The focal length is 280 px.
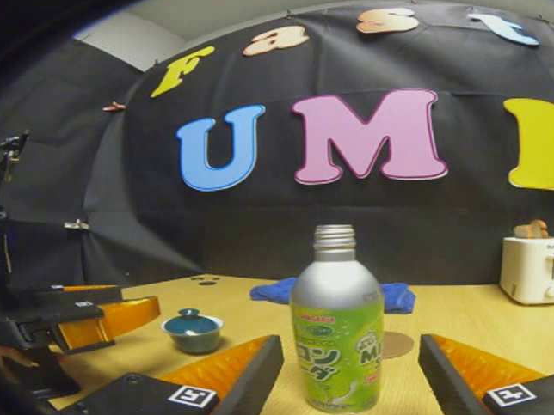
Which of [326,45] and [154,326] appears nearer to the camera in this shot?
[154,326]

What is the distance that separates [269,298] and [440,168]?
506mm

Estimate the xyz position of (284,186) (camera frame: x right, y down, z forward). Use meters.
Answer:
(0.018, -0.061, 0.713)

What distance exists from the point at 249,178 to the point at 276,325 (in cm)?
46.2

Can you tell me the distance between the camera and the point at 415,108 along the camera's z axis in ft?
1.811

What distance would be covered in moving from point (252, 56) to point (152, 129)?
462mm

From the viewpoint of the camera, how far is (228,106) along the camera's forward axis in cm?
78.1

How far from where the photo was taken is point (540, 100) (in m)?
0.383

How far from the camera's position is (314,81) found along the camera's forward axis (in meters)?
0.690

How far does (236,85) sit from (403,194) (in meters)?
0.623

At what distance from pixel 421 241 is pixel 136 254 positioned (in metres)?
0.839

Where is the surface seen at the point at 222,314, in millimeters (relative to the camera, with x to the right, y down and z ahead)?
(-116, 227, 488)

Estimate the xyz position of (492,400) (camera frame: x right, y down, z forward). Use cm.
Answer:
(6.5, 7.1, 4.6)

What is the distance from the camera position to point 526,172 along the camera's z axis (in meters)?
0.417

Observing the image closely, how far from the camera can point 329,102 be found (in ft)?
2.148

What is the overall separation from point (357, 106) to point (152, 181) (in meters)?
0.727

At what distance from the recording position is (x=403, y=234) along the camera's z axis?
58.6cm

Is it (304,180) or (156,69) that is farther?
(156,69)

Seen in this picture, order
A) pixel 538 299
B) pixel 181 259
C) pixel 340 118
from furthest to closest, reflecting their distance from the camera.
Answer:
pixel 181 259 > pixel 340 118 > pixel 538 299

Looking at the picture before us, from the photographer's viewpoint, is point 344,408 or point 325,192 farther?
point 325,192

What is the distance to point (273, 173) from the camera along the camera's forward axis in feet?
2.375

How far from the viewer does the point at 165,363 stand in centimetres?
27.6

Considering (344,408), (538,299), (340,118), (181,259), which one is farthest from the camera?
(181,259)
